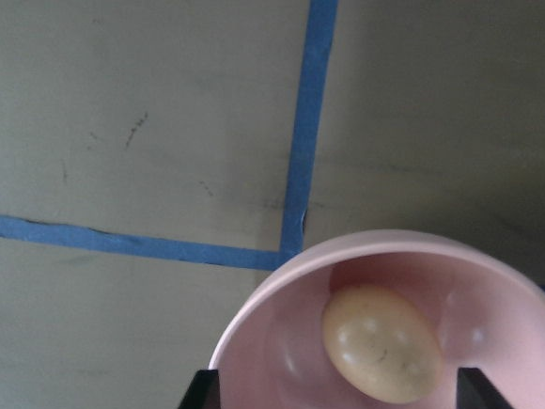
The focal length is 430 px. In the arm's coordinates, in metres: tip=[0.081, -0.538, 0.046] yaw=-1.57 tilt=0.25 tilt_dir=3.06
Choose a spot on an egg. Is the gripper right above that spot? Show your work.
Egg: at (380, 342)
Spot straight below the gripper: (332, 335)
Gap right in the picture: about 0.021 m
Gap up in the picture: about -0.002 m
Picture right, in the arm's axes = (cos(yaw), sin(yaw)) = (cos(-1.57), sin(-1.57)) = (0.001, -1.000)
Picture up, in the arm's axes = (-sin(yaw), cos(yaw)) = (1.000, 0.001)
Move = gap right * picture right + gap up * picture up = 0.021 * (0.001, -1.000) + (-0.002) * (1.000, 0.001) = (-0.002, -0.021) m
New position = tip + move = (0.081, -0.538) + (-0.002, -0.021) = (0.079, -0.559) m
Distance to move = sqrt((-0.002)^2 + (-0.021)^2) = 0.021 m
Lined up (within 0.02 m)? 0.021 >= 0.02, so no
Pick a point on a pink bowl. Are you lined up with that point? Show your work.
Pink bowl: at (288, 401)
Spot straight below the gripper: (332, 335)
Gap right in the picture: about -0.019 m
Gap up in the picture: about -0.029 m
Picture right, in the arm's axes = (cos(yaw), sin(yaw)) = (cos(-1.57), sin(-1.57)) = (0.001, -1.000)
Picture up, in the arm's axes = (-sin(yaw), cos(yaw)) = (1.000, 0.001)
Move = gap right * picture right + gap up * picture up = -0.019 * (0.001, -1.000) + (-0.029) * (1.000, 0.001) = (-0.029, 0.019) m
New position = tip + move = (0.081, -0.538) + (-0.029, 0.019) = (0.052, -0.519) m
Distance to move = sqrt((-0.029)^2 + 0.019^2) = 0.035 m
Lined up (within 0.02 m)? 0.035 >= 0.02, so no
